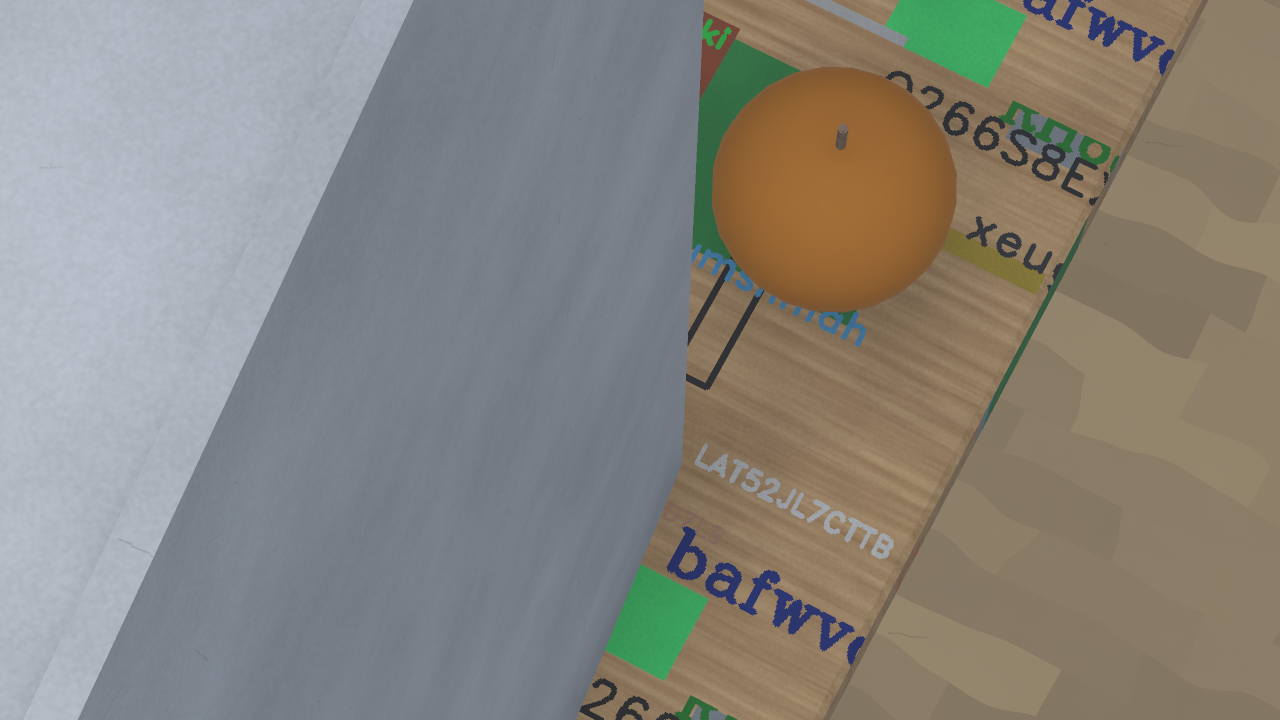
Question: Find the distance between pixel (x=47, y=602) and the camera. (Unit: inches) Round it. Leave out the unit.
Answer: 14

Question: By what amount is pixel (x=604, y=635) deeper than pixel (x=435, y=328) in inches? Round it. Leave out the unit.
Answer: 14

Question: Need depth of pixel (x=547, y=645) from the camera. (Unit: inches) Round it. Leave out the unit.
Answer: 28

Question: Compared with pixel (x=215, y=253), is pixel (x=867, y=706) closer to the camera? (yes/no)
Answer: no

